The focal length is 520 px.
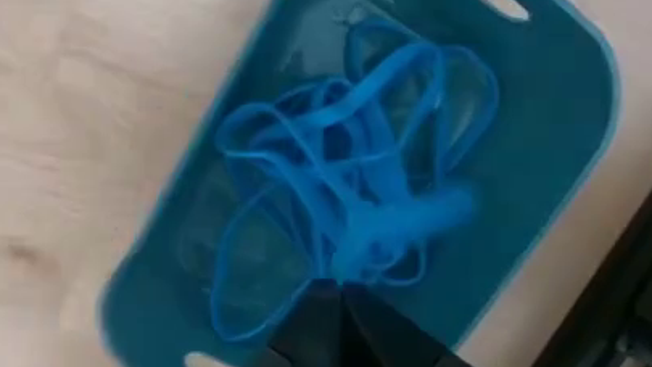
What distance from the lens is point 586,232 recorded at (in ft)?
0.751

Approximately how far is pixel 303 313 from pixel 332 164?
0.330 ft

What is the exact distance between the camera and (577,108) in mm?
161

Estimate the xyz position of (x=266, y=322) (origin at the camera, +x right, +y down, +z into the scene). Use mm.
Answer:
(-25, 57, 211)

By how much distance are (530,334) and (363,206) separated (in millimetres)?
113

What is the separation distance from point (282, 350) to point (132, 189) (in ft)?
0.470

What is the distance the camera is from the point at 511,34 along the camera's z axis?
6.67 inches

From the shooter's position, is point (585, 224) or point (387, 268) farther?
point (585, 224)

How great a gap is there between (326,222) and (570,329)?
0.127 metres

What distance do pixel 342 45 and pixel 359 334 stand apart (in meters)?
0.131

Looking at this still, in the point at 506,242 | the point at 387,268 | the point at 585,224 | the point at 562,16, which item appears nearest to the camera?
the point at 562,16

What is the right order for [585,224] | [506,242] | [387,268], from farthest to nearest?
[585,224] > [387,268] > [506,242]

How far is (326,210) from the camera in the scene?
0.187 metres

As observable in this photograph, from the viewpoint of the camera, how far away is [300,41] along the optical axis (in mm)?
189

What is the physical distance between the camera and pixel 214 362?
180 mm

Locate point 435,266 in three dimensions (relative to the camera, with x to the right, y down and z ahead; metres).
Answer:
(0.039, 0.030, 0.191)

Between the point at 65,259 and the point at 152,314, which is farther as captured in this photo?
the point at 65,259

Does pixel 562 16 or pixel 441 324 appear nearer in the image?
pixel 562 16

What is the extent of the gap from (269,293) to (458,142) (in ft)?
0.311

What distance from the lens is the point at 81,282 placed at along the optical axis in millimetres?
202

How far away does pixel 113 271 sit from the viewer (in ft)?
0.664

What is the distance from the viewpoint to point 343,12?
189mm

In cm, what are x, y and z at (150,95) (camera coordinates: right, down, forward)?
(-6.4, -3.2, 18.9)
